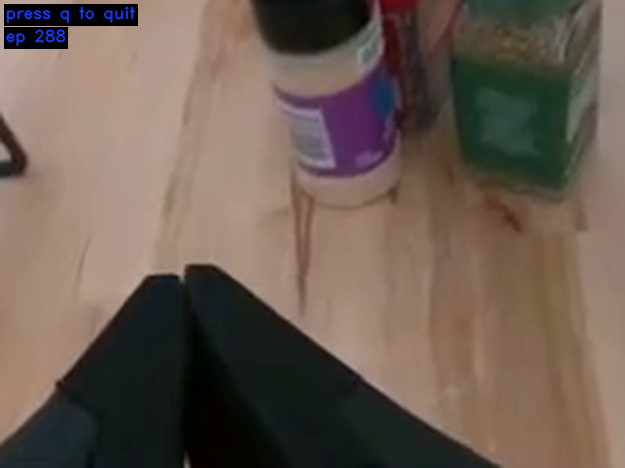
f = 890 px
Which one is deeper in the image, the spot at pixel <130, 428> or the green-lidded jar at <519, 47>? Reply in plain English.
When the green-lidded jar at <519, 47> and the spot at pixel <130, 428> are compared by camera distance, the farther is the green-lidded jar at <519, 47>.
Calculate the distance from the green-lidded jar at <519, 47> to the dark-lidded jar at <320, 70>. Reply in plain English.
Measured in 3D, the distance from the green-lidded jar at <519, 47> to the dark-lidded jar at <320, 70> is 6.9 cm.
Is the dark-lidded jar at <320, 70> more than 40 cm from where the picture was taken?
no
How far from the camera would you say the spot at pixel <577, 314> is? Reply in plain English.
Relative to the camera, the spot at pixel <577, 314> sits at a depth of 35.4 cm.
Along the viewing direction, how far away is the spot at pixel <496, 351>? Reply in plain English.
Relative to the camera, the spot at pixel <496, 351> sits at a depth of 35.0 cm.
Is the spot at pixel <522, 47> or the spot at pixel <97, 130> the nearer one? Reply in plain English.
The spot at pixel <522, 47> and the spot at pixel <97, 130> differ in depth, and the closer of them is the spot at pixel <522, 47>.
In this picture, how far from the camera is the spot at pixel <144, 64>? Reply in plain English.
The camera's distance to the spot at pixel <144, 64> comes out to 49.0 cm.
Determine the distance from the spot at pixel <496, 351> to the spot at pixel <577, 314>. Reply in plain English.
The distance separating the spot at pixel <496, 351> and the spot at pixel <577, 314> is roughly 3.1 cm.
